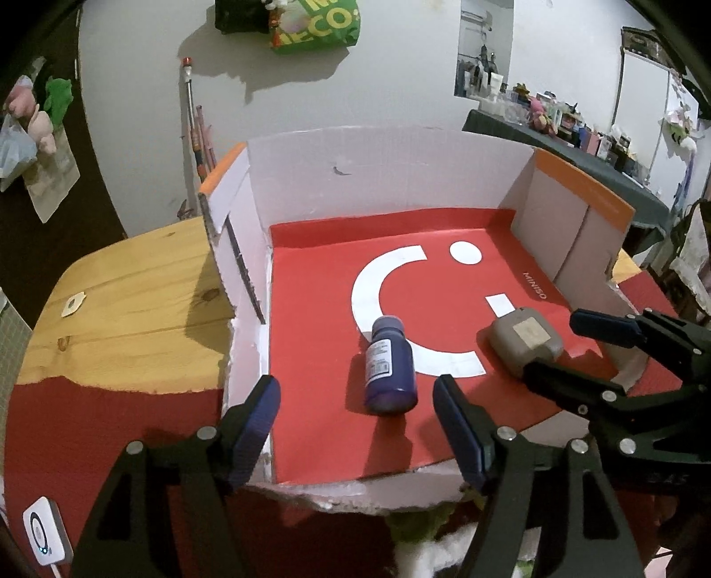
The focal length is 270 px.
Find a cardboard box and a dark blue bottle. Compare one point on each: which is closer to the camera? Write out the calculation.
Cardboard box: at (351, 175), depth ≈ 20.9 cm
Dark blue bottle: at (391, 388), depth ≈ 12.5 cm
Compare the depths: 12.5 < 20.9
Closer to the camera: dark blue bottle
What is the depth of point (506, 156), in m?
0.205
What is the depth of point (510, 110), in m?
0.818
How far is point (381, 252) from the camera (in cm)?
24.1
